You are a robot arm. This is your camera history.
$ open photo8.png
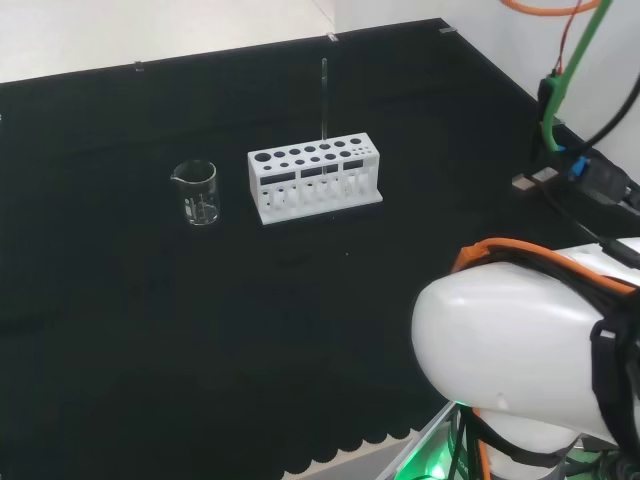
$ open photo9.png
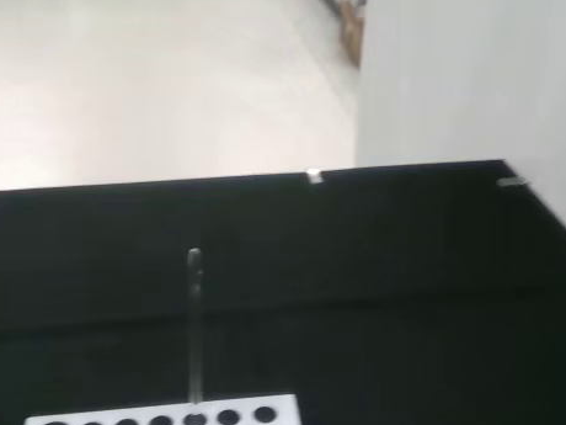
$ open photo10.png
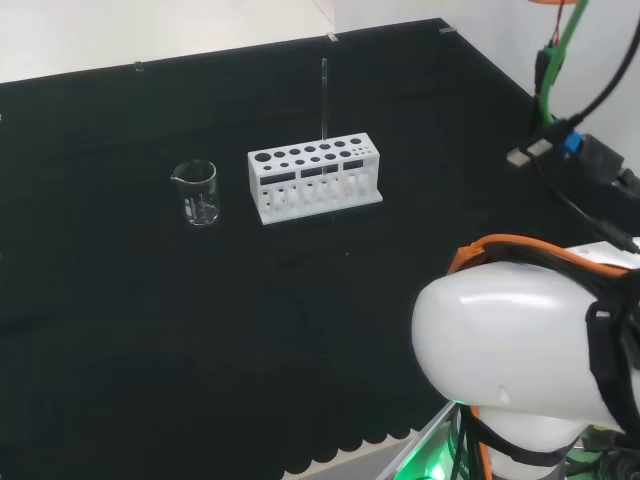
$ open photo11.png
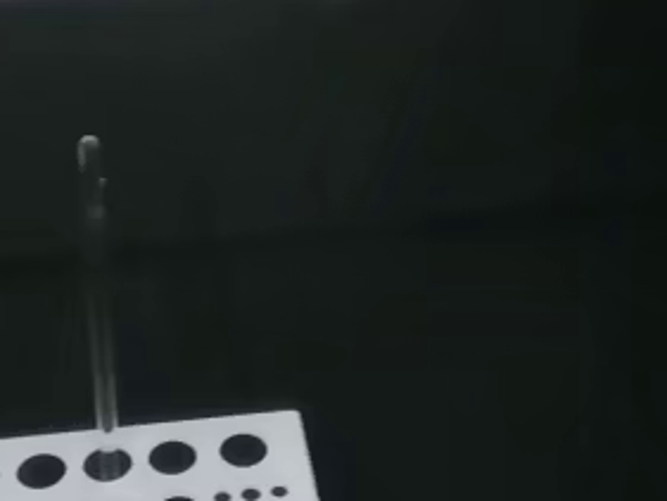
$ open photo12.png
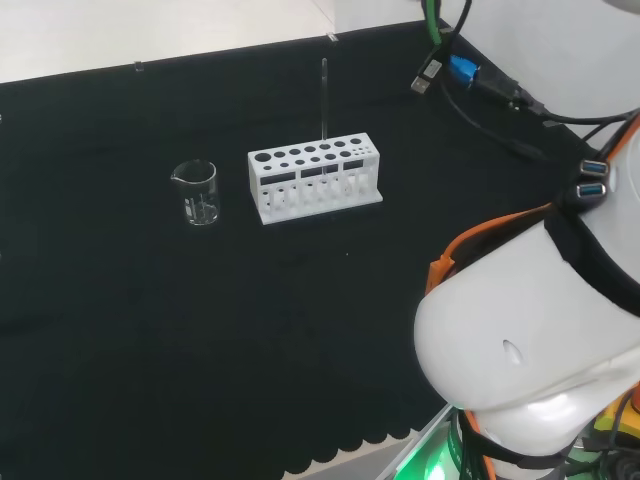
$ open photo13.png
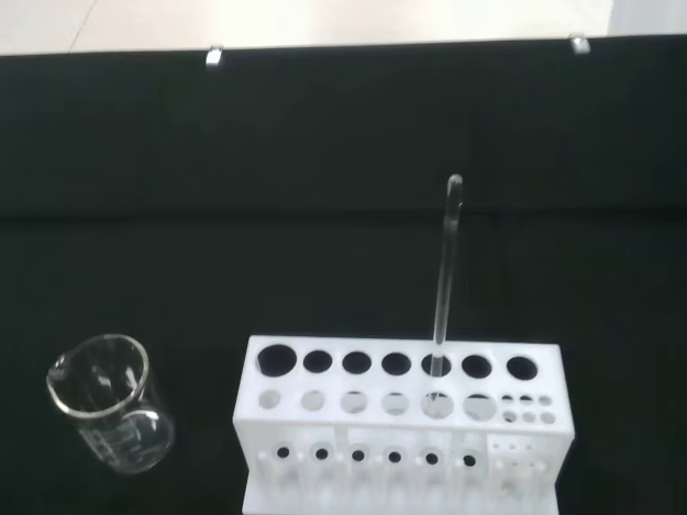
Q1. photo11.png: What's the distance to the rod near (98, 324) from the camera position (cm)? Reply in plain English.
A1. Its depth is about 59.7 cm.

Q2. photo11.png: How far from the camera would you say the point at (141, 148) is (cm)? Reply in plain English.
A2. 97.5 cm or so.

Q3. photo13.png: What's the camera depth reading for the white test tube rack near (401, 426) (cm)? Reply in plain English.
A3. That's 45.0 cm.

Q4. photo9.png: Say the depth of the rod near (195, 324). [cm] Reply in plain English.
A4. That's 60.1 cm.

